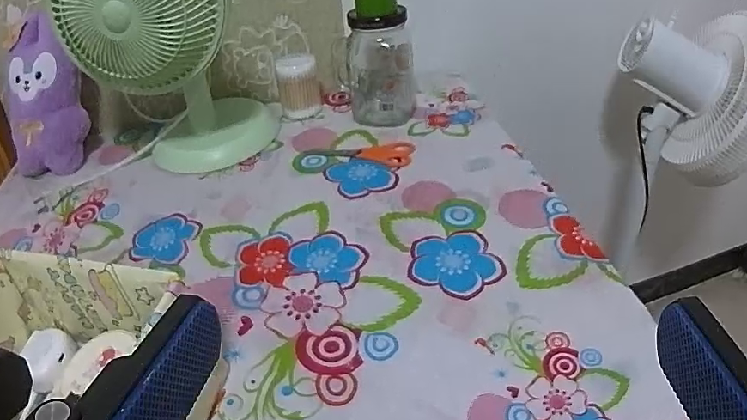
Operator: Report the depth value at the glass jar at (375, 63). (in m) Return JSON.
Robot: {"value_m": 0.617}
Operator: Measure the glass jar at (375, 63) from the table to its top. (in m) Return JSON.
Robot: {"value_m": 0.130}
